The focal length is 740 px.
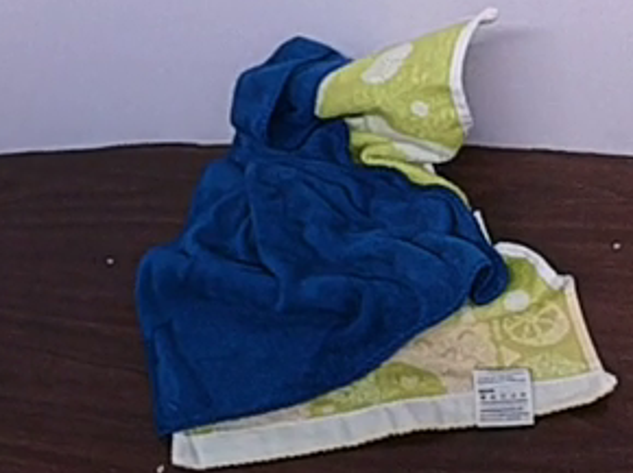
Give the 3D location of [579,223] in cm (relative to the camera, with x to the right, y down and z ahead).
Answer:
(17.3, -1.2, 46.9)

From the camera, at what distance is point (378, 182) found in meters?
0.476

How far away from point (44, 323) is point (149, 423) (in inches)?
4.85

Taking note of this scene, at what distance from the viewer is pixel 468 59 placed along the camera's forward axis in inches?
19.61

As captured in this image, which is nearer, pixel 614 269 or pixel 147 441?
pixel 147 441

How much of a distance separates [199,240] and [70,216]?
0.134 m

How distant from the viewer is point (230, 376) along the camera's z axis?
1.334 ft

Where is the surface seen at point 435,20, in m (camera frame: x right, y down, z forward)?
(0.081, -0.147, 0.484)

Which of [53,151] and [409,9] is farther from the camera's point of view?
[53,151]

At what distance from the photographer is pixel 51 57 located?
56.4 centimetres

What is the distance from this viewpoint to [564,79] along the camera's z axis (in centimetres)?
48.9

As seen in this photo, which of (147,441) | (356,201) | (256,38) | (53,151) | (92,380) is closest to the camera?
(147,441)

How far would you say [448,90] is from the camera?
409 mm

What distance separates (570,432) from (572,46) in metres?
0.258

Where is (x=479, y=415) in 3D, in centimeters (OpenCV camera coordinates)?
(8.5, 9.1, 36.9)

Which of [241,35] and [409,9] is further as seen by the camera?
[241,35]

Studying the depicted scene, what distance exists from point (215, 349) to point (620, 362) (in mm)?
232

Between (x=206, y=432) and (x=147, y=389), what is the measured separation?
0.178ft

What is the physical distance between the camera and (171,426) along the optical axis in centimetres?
38.5

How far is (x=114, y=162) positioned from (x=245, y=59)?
14.4cm

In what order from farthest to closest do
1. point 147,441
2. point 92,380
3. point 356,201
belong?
1. point 356,201
2. point 92,380
3. point 147,441

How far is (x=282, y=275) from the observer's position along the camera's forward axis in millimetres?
425

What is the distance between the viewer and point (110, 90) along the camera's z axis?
0.576 m
